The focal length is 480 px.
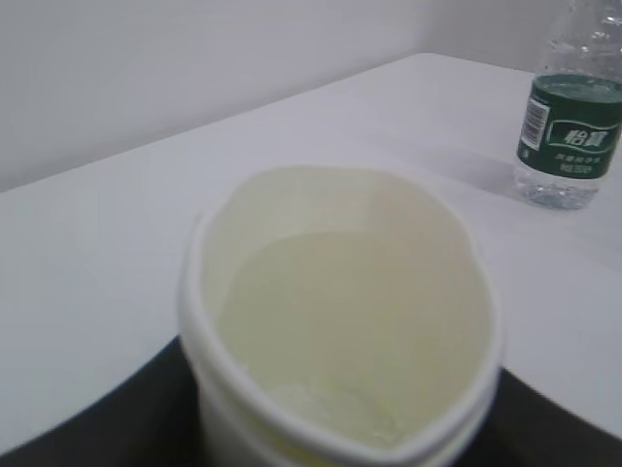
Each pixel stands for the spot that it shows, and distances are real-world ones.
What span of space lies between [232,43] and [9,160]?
210 mm

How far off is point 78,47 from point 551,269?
13.80 inches

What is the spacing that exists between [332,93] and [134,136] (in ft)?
0.79

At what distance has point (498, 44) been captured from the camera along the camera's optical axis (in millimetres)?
731

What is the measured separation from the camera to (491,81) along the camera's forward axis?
2.051 ft

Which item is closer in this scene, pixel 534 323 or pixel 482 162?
pixel 534 323

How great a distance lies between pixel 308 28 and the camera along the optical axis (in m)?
0.50

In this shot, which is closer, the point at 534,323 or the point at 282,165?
the point at 534,323

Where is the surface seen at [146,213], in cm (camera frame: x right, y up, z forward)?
(-11.2, 0.3, 32.7)

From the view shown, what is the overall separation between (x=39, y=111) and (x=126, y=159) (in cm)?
7.3

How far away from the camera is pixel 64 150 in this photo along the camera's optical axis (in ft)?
1.21

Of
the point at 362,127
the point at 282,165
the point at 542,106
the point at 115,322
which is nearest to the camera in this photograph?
the point at 115,322

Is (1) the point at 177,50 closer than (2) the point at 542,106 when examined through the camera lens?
No

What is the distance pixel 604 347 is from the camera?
0.24 metres

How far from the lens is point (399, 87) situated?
0.59m

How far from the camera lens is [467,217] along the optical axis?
34.0cm

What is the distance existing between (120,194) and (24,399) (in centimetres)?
17.3

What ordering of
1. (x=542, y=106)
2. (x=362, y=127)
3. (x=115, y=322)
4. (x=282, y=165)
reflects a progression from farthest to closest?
(x=362, y=127)
(x=282, y=165)
(x=542, y=106)
(x=115, y=322)

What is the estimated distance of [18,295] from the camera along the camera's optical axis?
25.6cm

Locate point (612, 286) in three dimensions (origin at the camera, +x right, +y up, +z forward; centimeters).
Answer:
(17.5, -4.0, 28.0)

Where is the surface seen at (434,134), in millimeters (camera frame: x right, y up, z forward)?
(121, 81, 467)

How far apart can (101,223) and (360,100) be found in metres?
0.33

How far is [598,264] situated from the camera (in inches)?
11.80
